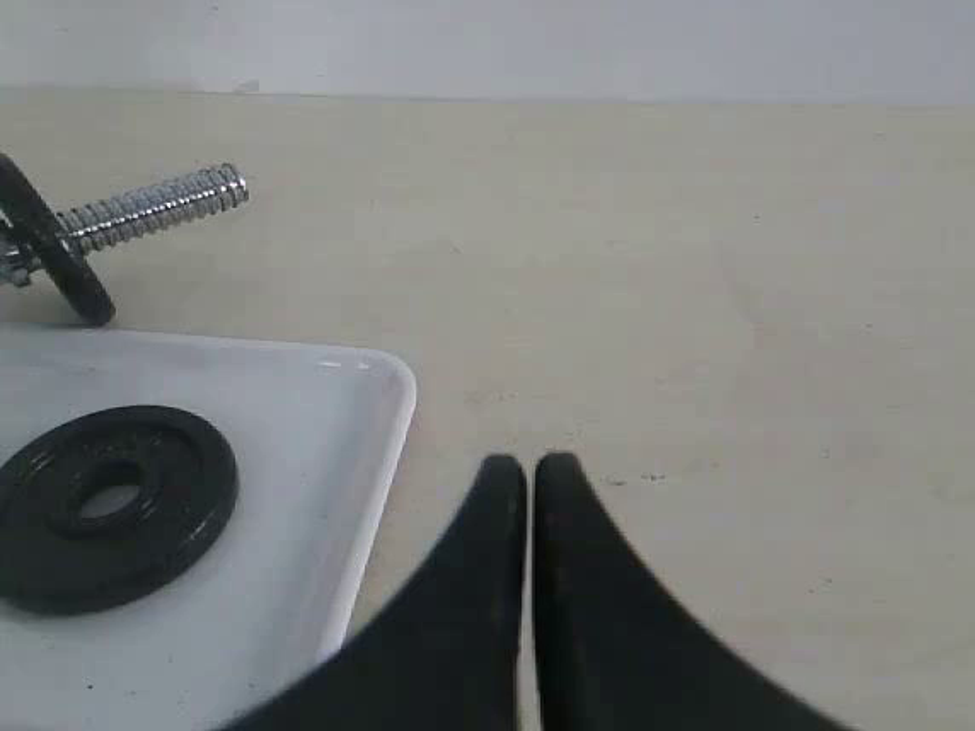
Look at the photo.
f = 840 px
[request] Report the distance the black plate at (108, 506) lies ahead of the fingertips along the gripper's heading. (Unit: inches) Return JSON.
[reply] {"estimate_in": 6.8}
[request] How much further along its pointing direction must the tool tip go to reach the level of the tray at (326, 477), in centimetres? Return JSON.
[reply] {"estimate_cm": 18.5}
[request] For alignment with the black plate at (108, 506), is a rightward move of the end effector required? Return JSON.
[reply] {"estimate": false}
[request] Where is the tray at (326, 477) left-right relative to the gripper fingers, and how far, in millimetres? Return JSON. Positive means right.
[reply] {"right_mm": -83}
